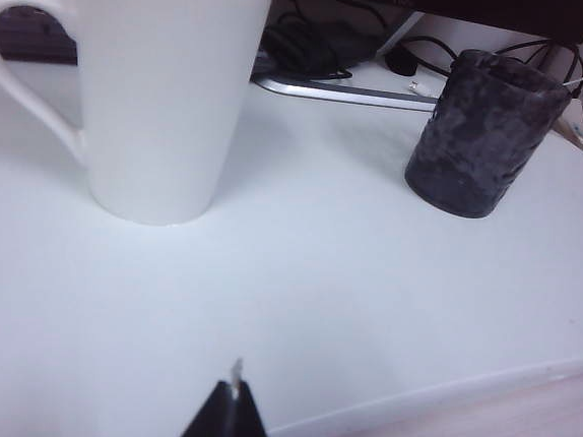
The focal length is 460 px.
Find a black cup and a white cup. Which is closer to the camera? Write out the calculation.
Black cup: pixel (479, 136), depth ≈ 30.4 cm
White cup: pixel (165, 90), depth ≈ 19.7 cm
Depths: 19.7 < 30.4
Closer to the camera: white cup
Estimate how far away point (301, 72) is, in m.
0.449
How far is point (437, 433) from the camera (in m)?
0.192
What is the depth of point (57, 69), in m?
0.349
